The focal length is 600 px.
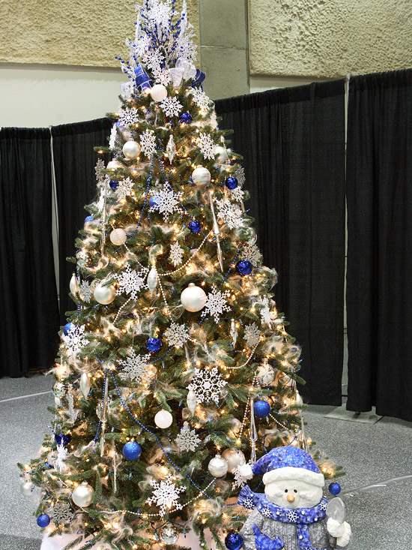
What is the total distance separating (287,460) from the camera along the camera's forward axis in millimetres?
1621

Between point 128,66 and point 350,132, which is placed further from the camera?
point 350,132

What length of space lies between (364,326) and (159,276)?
1793mm

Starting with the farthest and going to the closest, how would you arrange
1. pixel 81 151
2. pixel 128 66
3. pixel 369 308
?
pixel 81 151 > pixel 369 308 > pixel 128 66

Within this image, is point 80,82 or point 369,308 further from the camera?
point 80,82

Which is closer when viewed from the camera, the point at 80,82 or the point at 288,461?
the point at 288,461

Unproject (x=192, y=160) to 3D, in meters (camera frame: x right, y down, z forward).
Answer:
(-0.04, -0.35, 1.86)

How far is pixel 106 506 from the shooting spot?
1.81 meters

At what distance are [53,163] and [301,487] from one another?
3.80 metres

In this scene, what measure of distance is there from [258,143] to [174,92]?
6.17 ft

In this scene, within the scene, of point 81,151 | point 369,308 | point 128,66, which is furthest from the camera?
point 81,151

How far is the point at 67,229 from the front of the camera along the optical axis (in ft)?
15.4

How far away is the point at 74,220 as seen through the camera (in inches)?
183

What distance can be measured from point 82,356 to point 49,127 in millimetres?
3306

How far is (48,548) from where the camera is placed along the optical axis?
6.76ft

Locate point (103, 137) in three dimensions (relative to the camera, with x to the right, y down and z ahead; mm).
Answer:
(-751, -1006, 4410)

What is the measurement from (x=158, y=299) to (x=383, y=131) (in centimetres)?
192

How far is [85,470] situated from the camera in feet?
6.08

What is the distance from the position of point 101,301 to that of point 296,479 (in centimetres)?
75

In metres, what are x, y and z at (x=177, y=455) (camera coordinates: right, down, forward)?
(-0.09, 0.54, 1.80)

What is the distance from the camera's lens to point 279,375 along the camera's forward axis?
2023 mm

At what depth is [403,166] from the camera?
314 cm

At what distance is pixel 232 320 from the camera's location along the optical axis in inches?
73.3
